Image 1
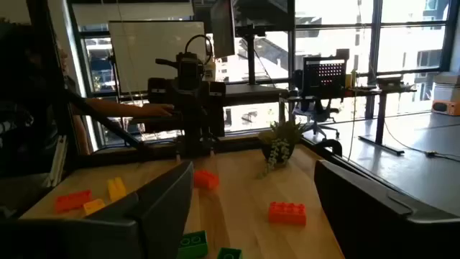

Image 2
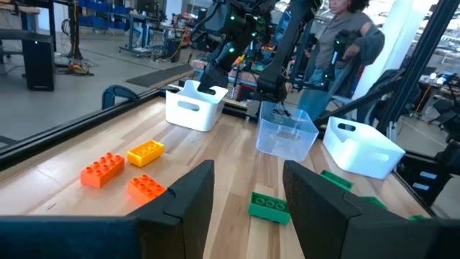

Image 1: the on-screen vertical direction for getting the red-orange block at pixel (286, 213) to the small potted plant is up
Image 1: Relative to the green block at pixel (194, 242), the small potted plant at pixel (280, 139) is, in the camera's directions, 7.3 inches right, 5.5 inches up and 11.5 inches forward.
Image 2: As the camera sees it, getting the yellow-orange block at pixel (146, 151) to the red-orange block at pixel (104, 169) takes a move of 1.5 inches left, 0.8 inches down and 2.7 inches back.
